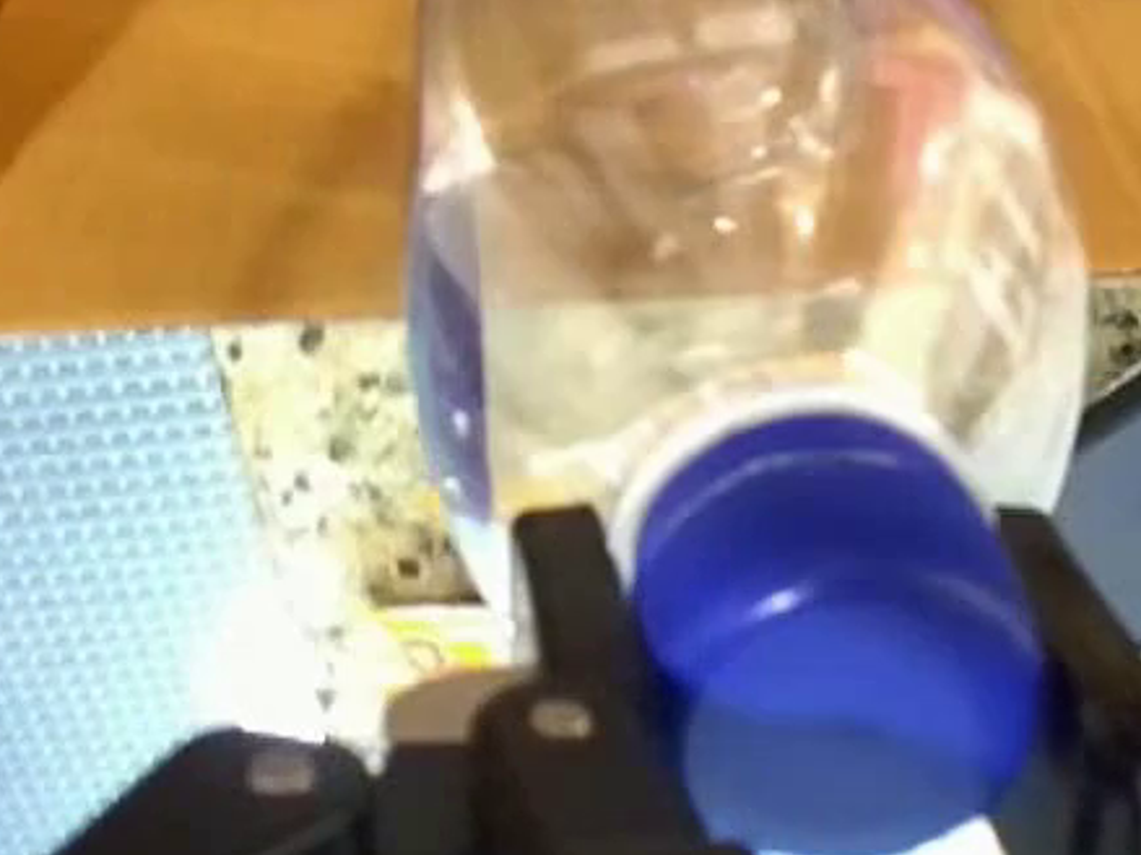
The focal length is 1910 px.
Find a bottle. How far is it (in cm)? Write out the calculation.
Position in the image: (744, 263)
Endpoints: (408, 303), (1086, 326)
Size in the image = sqrt((1086 - 408)**2 + (326 - 303)**2) = 678 px
True size ~ 6.9 cm
Depth = focal length * true size / size in the image = 1910 * 6.9 / 678 = 19.4 cm
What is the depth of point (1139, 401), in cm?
46.2
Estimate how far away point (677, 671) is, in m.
0.140
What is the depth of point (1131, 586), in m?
0.496
